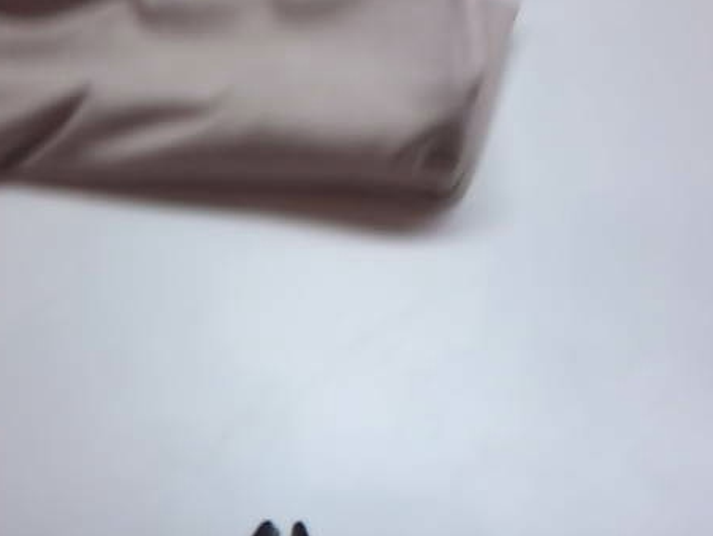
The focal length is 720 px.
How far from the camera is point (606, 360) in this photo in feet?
0.854

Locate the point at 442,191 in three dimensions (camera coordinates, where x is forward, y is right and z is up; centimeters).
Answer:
(31.6, 3.8, 3.4)

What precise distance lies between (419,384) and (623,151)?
0.170m

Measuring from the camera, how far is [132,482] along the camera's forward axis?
0.749 ft

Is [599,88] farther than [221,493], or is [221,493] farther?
[599,88]

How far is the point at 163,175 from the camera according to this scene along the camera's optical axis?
1.096ft

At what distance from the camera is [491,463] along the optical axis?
0.233 meters

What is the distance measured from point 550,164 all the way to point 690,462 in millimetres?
157

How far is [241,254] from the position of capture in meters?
0.304

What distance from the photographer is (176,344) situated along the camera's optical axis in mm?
270

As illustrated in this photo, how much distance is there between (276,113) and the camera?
0.318 meters

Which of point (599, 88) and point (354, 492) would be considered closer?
point (354, 492)

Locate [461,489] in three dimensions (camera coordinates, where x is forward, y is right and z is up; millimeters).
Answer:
(227, 33, -69)

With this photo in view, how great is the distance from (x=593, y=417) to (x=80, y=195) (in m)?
0.242

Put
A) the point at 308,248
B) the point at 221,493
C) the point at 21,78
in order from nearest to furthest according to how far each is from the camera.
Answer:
the point at 221,493
the point at 308,248
the point at 21,78

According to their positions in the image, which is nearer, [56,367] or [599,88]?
[56,367]

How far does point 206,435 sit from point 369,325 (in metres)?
0.073

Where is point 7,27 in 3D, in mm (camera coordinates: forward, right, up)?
(426, -208, 143)

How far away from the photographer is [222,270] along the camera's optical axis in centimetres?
29.7

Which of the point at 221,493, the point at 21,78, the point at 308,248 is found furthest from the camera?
the point at 21,78

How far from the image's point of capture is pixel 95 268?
29.9 cm

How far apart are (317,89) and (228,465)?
0.177 metres

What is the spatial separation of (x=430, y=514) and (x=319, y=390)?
2.28 inches
